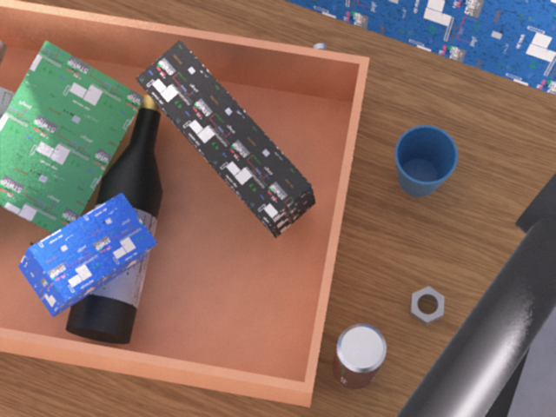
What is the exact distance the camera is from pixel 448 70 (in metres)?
1.415

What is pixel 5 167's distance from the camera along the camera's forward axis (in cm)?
126.9

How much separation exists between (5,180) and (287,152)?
0.347 meters

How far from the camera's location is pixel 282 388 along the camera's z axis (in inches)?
46.48

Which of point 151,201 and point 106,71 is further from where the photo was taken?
point 106,71

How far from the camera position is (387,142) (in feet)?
4.548

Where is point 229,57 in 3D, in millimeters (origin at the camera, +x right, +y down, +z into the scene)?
(-59, -184, 1338)

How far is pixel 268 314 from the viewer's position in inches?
51.90

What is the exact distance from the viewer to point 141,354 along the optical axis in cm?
118.7

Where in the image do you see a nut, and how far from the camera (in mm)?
(434, 298), 1310 mm

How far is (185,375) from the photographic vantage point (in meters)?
1.221

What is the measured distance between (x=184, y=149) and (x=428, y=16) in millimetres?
489

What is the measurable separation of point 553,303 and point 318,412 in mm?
409

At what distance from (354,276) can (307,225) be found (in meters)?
0.085

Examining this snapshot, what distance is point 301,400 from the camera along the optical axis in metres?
1.239

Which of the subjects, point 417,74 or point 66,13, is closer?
point 66,13

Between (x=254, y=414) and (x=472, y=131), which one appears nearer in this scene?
(x=254, y=414)

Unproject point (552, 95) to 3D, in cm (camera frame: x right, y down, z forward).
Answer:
(35.2, -14.4, 140.3)
